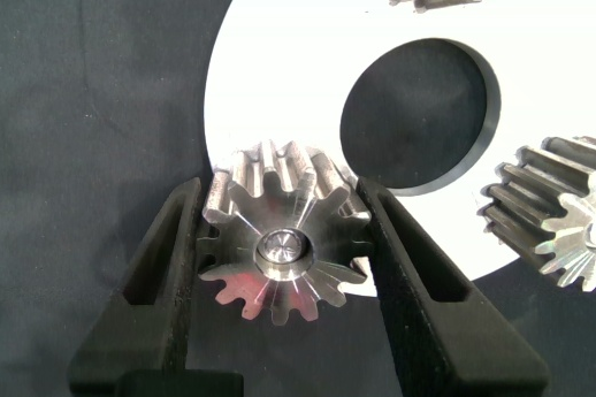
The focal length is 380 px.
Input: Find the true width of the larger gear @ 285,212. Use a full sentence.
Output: The real width of the larger gear @ 285,212 is roughly 4.2 cm.
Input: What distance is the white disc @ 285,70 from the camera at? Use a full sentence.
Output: In this image, the depth of the white disc @ 285,70 is roughly 11.3 cm.
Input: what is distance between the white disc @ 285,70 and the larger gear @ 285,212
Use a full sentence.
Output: The direct distance between the white disc @ 285,70 and the larger gear @ 285,212 works out to 4.5 cm.
